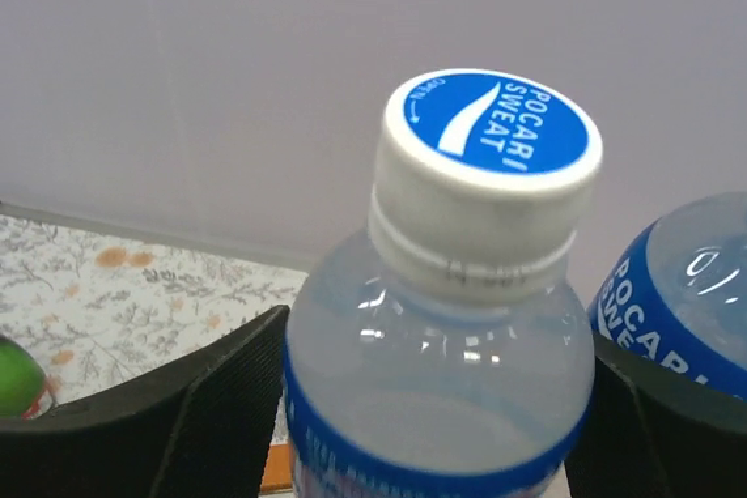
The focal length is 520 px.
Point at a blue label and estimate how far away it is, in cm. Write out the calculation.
Location: (492, 122)
Edge pixels: (405, 101), (587, 144)
Size in the image = √((587 - 405)² + (144 - 101)²) = 187 px
Actual size ≈ 3.1 cm
Distance from the camera = focal length × actual size / size in the image = 520 × 3.1 / 187 = 8.6 cm
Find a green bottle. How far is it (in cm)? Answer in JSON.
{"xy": [28, 399], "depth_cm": 49.6}
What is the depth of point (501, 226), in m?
0.079
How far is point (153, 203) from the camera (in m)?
0.723
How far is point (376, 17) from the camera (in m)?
0.498
